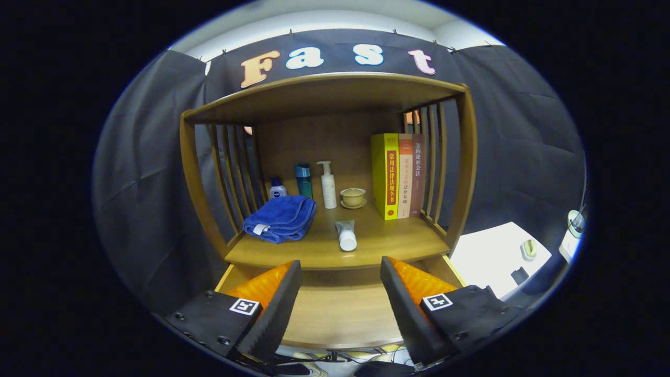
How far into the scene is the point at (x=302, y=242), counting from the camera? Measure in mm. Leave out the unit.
392
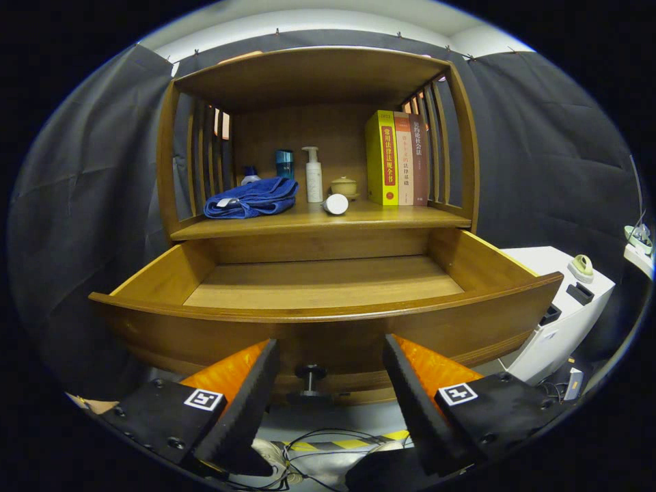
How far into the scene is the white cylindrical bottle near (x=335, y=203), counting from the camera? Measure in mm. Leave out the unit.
375
